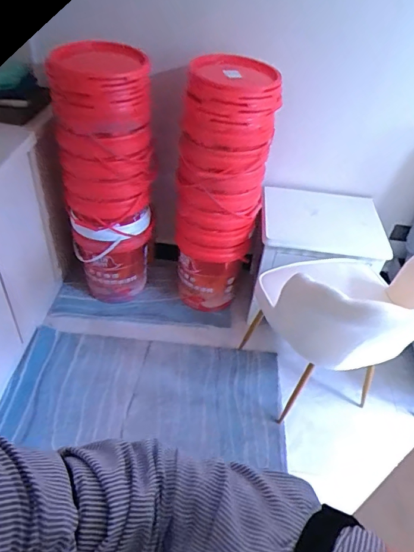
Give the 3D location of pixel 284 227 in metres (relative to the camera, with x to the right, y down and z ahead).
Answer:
(0.299, -0.188, 1.623)

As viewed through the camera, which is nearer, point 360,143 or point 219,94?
point 219,94

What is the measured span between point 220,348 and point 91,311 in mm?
568

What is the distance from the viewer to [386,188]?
169.5 centimetres

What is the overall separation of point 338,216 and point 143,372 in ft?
3.183

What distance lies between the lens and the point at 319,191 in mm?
1766

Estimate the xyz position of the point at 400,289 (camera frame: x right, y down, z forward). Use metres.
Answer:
(0.590, 0.041, 1.274)

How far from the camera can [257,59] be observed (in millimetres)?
1359

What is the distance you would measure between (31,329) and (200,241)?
72.1 centimetres

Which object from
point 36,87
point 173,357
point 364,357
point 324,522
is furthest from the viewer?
point 173,357

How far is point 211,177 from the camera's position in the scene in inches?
54.38

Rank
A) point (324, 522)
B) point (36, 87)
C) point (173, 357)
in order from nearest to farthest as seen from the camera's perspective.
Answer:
point (324, 522) → point (36, 87) → point (173, 357)

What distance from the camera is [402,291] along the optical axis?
1.267m

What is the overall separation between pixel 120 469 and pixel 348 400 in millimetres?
1480

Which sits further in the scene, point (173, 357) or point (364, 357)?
point (173, 357)

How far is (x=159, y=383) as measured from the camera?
5.219 feet

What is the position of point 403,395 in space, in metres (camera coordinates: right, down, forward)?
(0.746, 0.455, 1.586)

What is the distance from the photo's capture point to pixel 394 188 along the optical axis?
167.8cm

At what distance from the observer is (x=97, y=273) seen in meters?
1.708

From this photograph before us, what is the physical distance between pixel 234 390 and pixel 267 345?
0.232 m

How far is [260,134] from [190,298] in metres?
0.783

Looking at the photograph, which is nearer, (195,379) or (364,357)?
(364,357)

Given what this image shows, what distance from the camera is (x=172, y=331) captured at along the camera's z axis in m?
1.753
